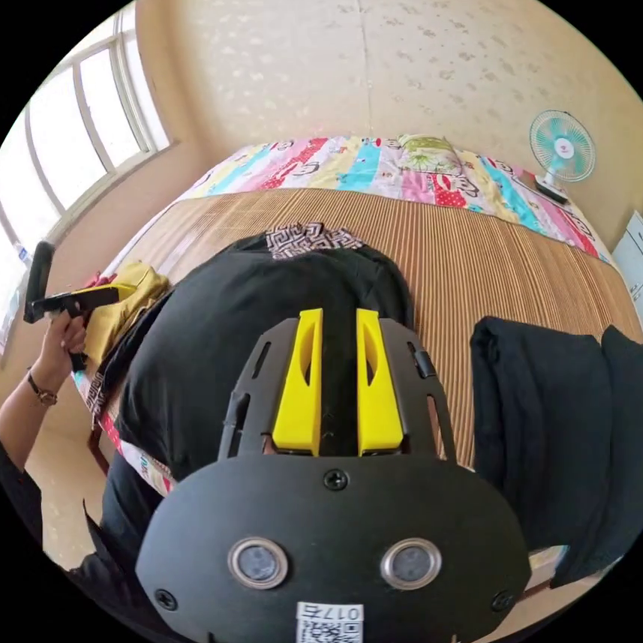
Operator: What depth does the camera see the striped quilt at (365, 164) at?
Robot: 32.5 inches
Operator: dist the striped quilt at (365, 164) to pixel (488, 375)?
Robot: 39.9 inches
Operator: Depth difference? pixel (358, 133) vs. pixel (488, 375).
Robot: 33.0 inches
Operator: Out of pixel (497, 353) and pixel (434, 274), which is closer in?
Robot: pixel (497, 353)
Operator: How do pixel (310, 161) and pixel (428, 213) compare, which is closer to the camera?
Robot: pixel (428, 213)
Operator: Give the depth of pixel (248, 227) relative to the camera.
Robot: 24.8 inches
